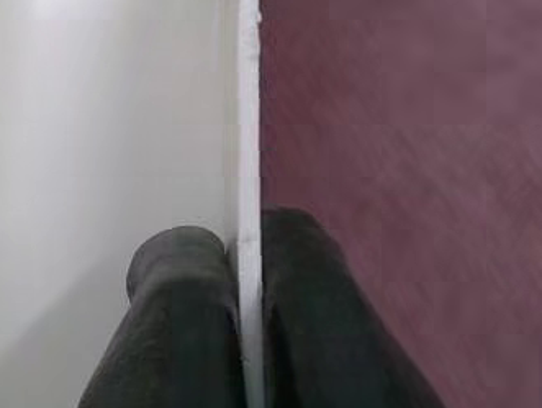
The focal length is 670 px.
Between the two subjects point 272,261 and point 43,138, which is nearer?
point 272,261

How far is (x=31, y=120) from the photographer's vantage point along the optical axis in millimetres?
153

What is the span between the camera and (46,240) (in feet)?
0.46

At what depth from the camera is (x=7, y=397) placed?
0.410 ft

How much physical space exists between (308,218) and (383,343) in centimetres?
2.6

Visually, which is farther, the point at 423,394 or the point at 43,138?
the point at 43,138

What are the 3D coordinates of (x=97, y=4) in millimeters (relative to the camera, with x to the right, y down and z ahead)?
(-45, -52, 169)

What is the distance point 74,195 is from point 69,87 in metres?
0.03

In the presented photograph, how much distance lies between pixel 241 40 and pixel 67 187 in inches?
2.80

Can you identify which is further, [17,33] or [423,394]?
[17,33]

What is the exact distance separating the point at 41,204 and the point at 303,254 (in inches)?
3.38

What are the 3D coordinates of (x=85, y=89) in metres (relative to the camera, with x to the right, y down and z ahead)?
(-0.045, -0.028, 0.158)

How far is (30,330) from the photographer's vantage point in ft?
0.43

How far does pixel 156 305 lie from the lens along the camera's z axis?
7.0 cm

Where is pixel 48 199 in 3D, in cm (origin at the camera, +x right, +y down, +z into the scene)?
(-5.0, -0.1, 14.4)

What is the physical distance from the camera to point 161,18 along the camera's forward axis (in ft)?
0.55

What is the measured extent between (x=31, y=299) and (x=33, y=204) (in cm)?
2.2

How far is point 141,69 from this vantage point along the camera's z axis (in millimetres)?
161

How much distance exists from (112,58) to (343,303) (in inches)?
4.46

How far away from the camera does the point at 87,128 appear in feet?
0.50

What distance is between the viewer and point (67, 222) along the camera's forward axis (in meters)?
0.14
